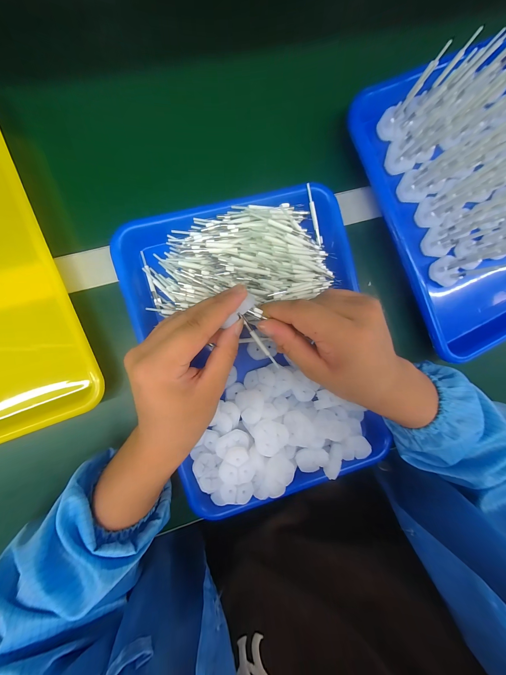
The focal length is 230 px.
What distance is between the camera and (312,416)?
0.262 meters

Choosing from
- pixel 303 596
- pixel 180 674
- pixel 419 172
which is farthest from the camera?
pixel 419 172

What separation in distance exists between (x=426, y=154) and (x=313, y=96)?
1.710ft

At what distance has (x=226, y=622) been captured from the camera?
195mm

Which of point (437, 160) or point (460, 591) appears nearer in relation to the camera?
point (460, 591)

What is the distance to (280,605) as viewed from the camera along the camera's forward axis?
0.682ft

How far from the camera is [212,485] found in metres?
0.238

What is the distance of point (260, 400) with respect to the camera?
24.8 cm

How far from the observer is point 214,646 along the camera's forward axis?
172mm

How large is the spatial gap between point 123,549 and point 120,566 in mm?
13

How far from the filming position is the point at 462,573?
0.589 feet

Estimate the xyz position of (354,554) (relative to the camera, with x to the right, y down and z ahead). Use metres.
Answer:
(0.105, 0.224, 0.238)

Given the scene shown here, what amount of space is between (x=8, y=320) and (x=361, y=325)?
566 mm

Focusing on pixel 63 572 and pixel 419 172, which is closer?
pixel 63 572

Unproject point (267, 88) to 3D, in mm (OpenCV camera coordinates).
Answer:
(39, -665, 618)

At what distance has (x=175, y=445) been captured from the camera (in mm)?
191

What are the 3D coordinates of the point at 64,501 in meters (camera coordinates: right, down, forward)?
(-0.152, 0.132, 0.186)

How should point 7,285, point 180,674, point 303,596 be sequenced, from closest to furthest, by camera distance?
point 180,674
point 303,596
point 7,285

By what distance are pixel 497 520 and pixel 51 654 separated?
38.8 cm

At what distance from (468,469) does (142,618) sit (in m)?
0.329

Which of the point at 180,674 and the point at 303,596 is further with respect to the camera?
the point at 303,596

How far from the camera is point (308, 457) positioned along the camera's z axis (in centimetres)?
25.4

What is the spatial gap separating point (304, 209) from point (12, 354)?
53.6 centimetres
